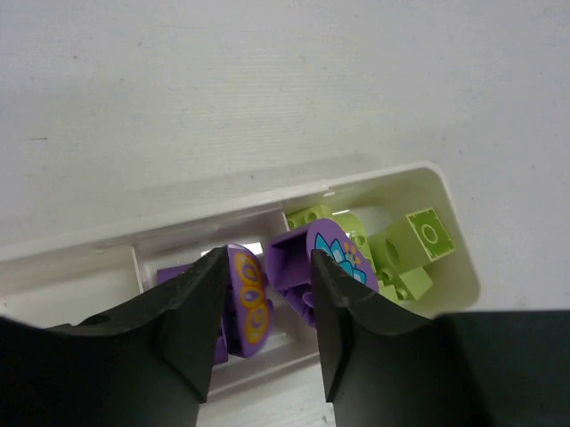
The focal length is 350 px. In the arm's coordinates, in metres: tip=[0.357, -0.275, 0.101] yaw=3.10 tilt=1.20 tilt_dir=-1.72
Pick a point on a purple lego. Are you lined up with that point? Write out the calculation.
Purple lego: pixel (288, 253)
Going straight down, the gripper lands at: (259, 267)
Gap right in the image ≈ 0.016 m
Gap up in the image ≈ 0.008 m
Image right, in the arm's axes = (cos(yaw), sin(yaw)) = (cos(3.10), sin(3.10)) = (-0.999, 0.042)
Image up, in the arm's axes = (-sin(yaw), cos(yaw)) = (-0.042, -0.999)
Move = gap right · image right + gap up · image up = 0.016 · (-0.999, 0.042) + 0.008 · (-0.042, -0.999) = (-0.016, -0.007) m
Target = tip + move = (0.357, -0.275) + (-0.016, -0.007) = (0.341, -0.282) m
Length of the move = √((-0.016)² + (-0.007)²) = 0.017 m
Lined up (within 0.02 m)? 0.017 < 0.02, so yes
